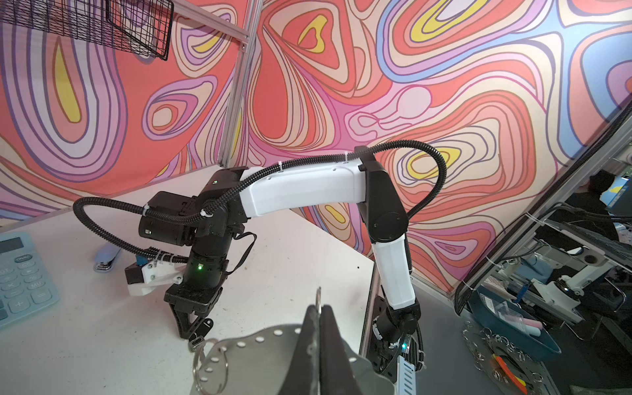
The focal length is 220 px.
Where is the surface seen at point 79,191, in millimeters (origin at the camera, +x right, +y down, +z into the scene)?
(-573, -6, 530)

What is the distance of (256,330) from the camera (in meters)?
0.449

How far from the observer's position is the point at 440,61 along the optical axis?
1.956 feet

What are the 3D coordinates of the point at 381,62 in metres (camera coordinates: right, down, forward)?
(0.186, -0.360, 0.644)

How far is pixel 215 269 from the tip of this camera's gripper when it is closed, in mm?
311

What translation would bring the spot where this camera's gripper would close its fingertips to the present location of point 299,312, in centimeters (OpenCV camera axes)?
(-4.3, 20.9, 42.2)

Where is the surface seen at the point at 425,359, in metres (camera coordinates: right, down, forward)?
(0.267, 0.384, 0.547)

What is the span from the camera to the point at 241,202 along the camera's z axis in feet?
1.069

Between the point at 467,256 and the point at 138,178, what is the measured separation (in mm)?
1060

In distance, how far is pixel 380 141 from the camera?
0.715 metres

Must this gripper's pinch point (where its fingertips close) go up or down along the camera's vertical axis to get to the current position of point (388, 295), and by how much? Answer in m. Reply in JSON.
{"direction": "down", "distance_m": 0.144}

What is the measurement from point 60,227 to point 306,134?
2.163 feet

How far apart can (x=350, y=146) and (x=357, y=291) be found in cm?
43.1

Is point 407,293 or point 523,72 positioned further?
point 523,72

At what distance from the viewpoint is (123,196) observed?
23.47 inches

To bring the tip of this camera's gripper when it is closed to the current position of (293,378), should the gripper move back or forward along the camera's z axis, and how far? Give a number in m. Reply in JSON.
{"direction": "back", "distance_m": 0.035}

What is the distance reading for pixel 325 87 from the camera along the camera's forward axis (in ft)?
2.369

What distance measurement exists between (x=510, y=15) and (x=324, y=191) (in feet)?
2.045

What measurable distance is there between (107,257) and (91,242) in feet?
0.283

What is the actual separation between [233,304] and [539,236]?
84.0 centimetres

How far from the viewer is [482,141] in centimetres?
62.4

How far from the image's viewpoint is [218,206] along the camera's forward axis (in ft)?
1.024

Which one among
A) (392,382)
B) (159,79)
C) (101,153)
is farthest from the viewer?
(159,79)

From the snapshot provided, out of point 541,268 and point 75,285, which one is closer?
point 75,285

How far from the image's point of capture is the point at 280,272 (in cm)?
59.0

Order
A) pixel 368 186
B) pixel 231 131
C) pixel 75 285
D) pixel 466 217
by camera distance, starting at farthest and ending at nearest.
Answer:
pixel 231 131 > pixel 466 217 > pixel 75 285 > pixel 368 186
